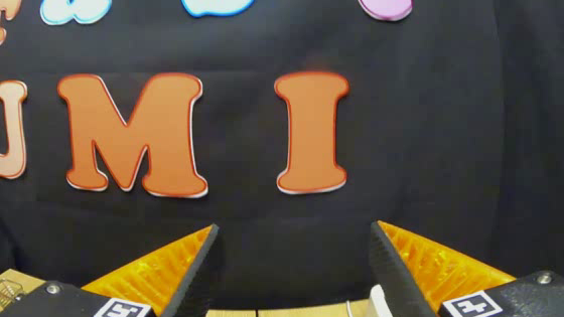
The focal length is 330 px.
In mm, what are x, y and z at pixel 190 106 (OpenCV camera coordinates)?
(-178, -114, 625)

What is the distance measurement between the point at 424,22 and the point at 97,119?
2.590 feet

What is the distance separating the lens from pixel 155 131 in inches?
24.48

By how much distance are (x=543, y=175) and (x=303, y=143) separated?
2.096ft

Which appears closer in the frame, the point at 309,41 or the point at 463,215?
the point at 309,41

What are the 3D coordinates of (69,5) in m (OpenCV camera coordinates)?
(-0.502, -0.382, 0.579)

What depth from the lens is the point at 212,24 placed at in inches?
24.37

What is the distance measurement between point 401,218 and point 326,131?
11.59 inches

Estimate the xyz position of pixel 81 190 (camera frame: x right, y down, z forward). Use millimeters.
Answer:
(-437, 96, 630)

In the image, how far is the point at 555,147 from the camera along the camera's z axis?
63.4 cm

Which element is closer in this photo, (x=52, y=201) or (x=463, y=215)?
(x=52, y=201)

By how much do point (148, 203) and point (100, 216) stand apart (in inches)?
5.10

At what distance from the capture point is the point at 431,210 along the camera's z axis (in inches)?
28.96

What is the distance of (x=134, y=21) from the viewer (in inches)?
23.71

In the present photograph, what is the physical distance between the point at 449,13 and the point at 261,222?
0.739 meters

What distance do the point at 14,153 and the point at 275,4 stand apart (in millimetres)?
734

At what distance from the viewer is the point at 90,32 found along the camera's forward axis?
1.948 ft

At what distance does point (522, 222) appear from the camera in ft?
2.330

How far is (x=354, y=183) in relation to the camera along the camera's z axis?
692 mm

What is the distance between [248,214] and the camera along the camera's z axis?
66.8cm
